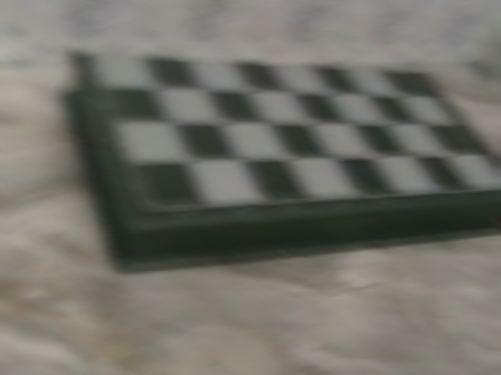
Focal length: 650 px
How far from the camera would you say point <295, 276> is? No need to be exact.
45 centimetres
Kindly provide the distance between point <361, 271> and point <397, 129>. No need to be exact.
15 centimetres
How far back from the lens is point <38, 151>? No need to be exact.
46 centimetres
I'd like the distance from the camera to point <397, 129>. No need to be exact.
56 centimetres
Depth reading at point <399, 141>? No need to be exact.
55 centimetres
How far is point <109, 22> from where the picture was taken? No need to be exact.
56 centimetres
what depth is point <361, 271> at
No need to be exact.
48 centimetres
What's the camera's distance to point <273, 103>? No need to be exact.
52 centimetres
